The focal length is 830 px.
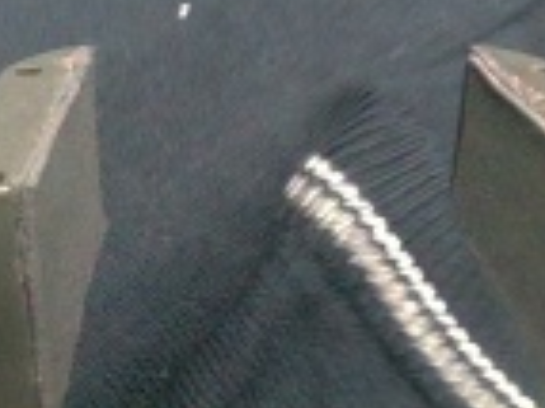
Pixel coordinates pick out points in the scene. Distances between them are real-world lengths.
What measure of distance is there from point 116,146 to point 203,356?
3.7 centimetres

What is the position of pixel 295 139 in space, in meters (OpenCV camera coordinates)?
(0.004, -0.011, 0.141)

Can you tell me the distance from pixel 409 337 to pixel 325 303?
0.014m

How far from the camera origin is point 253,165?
5.44 inches

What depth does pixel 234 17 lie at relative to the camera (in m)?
0.146

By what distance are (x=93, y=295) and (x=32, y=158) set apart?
0.051 metres

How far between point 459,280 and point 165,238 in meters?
0.049

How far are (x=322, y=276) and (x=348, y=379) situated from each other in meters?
0.017

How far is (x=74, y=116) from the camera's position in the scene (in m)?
0.092

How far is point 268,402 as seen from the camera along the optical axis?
0.126m

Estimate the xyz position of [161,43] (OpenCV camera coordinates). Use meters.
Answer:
(-0.019, -0.028, 0.141)

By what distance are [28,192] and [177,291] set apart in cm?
5.6

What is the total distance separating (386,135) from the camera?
145mm

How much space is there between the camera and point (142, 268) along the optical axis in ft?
0.422

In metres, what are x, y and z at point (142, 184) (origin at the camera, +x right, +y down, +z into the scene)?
(-0.021, -0.003, 0.133)

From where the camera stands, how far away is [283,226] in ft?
0.446

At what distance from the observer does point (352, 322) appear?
0.436ft

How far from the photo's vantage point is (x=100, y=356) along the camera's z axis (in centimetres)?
12.3
